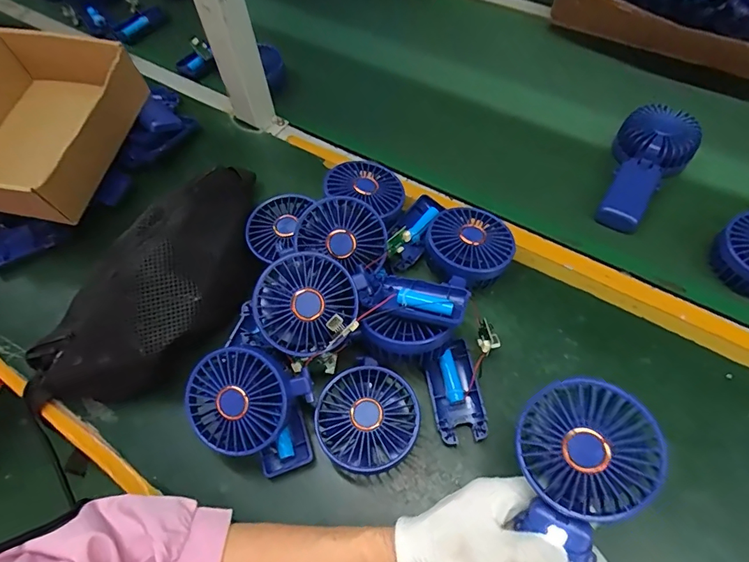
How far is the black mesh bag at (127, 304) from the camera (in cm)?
44.3
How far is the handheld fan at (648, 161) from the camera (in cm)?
52.8
